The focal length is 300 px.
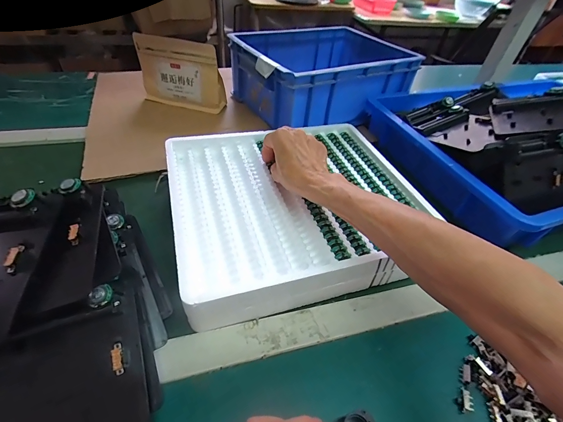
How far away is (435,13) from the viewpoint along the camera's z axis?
1896 millimetres

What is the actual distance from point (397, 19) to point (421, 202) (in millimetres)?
1949

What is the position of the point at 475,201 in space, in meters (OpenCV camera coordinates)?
(0.266, -0.013, 0.406)

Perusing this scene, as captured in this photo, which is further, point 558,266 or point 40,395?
point 558,266

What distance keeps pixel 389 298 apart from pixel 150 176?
39.5 cm

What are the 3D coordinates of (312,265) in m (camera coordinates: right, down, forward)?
(0.033, 0.058, 0.316)

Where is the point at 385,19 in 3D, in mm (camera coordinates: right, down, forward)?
(635, -1172, 1808)

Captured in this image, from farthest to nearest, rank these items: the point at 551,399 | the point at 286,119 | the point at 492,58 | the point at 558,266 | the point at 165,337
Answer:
the point at 492,58
the point at 286,119
the point at 558,266
the point at 165,337
the point at 551,399

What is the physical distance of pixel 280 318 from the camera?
318mm

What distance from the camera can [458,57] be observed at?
173.9cm

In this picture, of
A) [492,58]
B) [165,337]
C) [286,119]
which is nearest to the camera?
[165,337]

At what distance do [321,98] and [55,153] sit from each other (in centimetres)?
47.4

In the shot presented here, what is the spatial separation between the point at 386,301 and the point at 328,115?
36.8cm

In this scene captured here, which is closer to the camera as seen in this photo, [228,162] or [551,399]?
[551,399]

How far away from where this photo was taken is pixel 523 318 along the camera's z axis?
189mm

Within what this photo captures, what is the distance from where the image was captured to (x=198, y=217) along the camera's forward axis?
0.36 meters

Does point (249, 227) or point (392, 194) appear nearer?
point (249, 227)

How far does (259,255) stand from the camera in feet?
1.04

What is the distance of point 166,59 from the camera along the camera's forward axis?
1.933 feet

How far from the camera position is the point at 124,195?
0.44 meters

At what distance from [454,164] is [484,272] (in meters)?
0.28

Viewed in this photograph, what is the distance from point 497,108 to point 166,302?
1.881ft

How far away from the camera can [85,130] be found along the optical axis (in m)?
0.55
